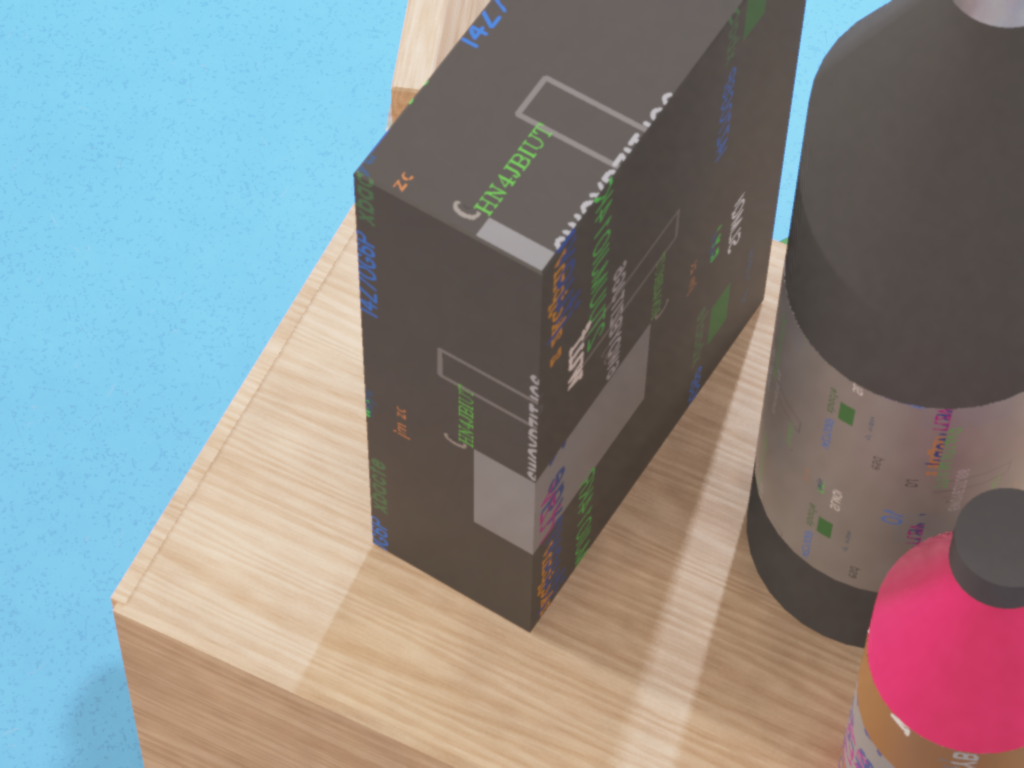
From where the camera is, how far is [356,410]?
1126 millimetres

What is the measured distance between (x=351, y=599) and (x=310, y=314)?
4.28 inches

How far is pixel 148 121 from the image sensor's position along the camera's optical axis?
1.749 metres

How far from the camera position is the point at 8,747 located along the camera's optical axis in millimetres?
1570

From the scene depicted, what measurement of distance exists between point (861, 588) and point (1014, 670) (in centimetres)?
12.8

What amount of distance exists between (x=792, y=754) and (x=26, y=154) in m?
0.788

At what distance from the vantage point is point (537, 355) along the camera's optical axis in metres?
0.936

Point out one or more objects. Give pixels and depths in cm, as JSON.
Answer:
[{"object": "box", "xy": [560, 271], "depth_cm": 91.2}]

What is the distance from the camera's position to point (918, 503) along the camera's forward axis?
998mm

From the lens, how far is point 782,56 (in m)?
1.011

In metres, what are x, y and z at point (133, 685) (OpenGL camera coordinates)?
(-0.127, -0.101, -1.134)

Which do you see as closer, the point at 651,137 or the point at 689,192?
the point at 651,137

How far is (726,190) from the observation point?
40.55 inches

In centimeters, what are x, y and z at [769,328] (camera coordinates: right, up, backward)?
(8.7, 1.9, -114.4)

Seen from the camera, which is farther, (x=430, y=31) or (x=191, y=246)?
(x=191, y=246)

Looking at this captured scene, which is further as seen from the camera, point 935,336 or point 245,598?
point 245,598

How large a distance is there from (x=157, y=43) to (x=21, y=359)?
0.660 ft

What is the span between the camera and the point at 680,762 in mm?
1063
